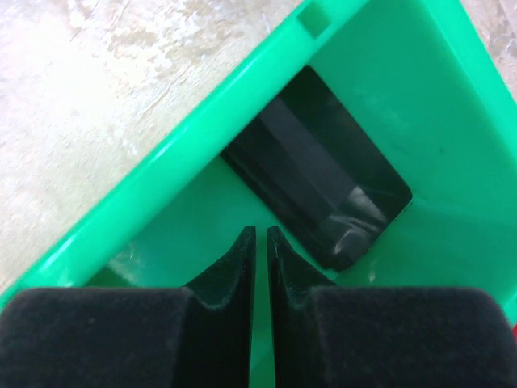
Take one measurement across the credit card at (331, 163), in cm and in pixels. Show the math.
Physical span ≈ 6.0 cm
Edges: (275, 215), (364, 133)
Apparent span = √((364 - 275)² + (215 - 133)²) = 121 px
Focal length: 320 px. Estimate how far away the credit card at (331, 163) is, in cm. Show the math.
Depth = focal length · physical span / apparent span = 320 · 6.0 / 121 = 15.9 cm
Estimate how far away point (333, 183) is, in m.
0.157
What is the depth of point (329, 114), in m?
0.150
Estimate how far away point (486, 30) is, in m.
0.175
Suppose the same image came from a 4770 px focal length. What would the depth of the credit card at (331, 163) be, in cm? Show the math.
Depth = focal length · physical span / apparent span = 4770 · 6.0 / 121 = 236.5 cm
